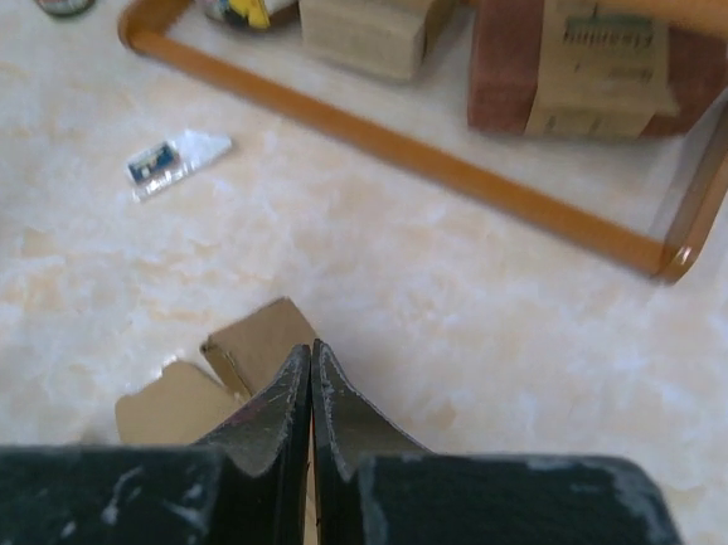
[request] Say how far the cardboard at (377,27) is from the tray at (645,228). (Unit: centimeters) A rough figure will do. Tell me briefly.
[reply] The distance separating the cardboard at (377,27) and the tray at (645,228) is roughly 24 centimeters.
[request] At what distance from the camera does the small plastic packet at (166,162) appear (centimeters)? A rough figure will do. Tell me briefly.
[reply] The small plastic packet at (166,162) is at a depth of 41 centimeters.
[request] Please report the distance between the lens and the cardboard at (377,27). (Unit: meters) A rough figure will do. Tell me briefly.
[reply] The cardboard at (377,27) sits 0.36 meters from the camera.
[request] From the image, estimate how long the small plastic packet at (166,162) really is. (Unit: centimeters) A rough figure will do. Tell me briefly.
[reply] Measured end to end, the small plastic packet at (166,162) is approximately 8 centimeters.
